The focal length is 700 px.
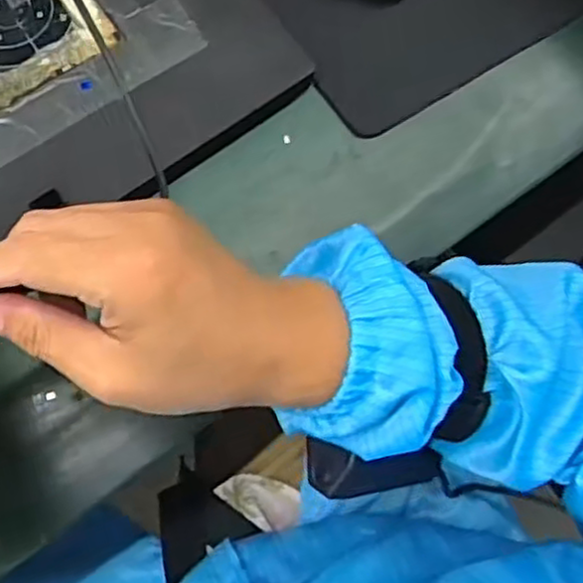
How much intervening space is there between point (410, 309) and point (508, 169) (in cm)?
21.1

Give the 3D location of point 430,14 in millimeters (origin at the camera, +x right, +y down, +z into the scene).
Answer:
(102, -207, 518)

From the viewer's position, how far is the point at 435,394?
0.319m

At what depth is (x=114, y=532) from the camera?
0.569 meters

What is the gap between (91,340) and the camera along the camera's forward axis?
0.897 feet

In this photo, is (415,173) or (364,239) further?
(415,173)

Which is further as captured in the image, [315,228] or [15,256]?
[315,228]

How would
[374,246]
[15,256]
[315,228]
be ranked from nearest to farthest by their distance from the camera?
[15,256] → [374,246] → [315,228]

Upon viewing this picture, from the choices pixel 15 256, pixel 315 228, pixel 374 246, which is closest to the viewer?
pixel 15 256

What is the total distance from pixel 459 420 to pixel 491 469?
0.148 ft

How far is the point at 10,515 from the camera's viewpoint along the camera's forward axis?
38.1 cm

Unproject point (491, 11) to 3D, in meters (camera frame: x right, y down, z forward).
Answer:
(0.144, -0.207, 0.517)

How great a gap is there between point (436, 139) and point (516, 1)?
12.9 centimetres

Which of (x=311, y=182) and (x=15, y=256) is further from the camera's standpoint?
(x=311, y=182)

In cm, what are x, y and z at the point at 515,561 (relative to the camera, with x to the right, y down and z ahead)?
(10.9, 13.2, 40.2)

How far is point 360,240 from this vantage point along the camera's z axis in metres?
0.330

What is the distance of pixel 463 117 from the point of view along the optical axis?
49.2cm

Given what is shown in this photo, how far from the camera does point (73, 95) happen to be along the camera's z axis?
420 mm

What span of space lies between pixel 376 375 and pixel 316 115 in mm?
219

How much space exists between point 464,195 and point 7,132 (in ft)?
0.971

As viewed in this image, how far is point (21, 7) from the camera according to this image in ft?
1.396

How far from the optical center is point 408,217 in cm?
45.9

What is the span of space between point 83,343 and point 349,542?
10.57 inches
